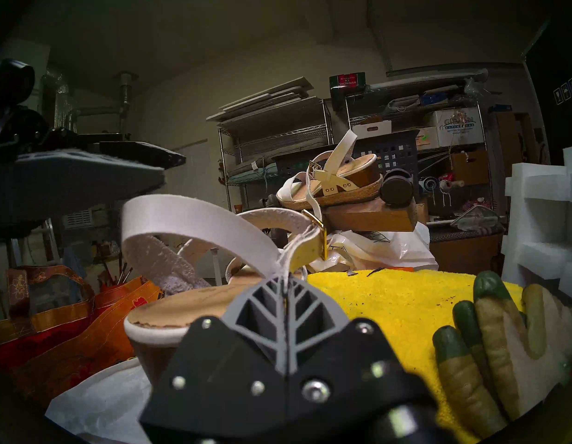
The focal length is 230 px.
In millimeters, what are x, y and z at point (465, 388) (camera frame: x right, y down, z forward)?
(99, 92, 97)

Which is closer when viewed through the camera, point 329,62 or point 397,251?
point 397,251

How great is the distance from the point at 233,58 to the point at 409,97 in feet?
7.354

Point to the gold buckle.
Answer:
(321, 232)

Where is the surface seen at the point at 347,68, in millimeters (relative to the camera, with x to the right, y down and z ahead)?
(684, -1688, 2293)

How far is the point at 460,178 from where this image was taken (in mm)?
1731

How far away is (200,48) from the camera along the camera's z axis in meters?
2.661

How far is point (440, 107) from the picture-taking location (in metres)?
1.770

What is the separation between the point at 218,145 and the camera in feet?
9.795

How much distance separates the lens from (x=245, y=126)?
8.348 feet

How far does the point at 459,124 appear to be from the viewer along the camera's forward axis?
1.701m

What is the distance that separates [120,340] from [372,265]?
14.77 inches

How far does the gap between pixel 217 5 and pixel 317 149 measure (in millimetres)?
2653

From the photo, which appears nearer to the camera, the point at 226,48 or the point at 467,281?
the point at 467,281

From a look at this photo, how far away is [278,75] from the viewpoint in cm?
254.9

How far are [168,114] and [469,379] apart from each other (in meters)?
3.959

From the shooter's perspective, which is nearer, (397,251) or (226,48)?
(397,251)

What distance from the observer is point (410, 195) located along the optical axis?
0.943 ft
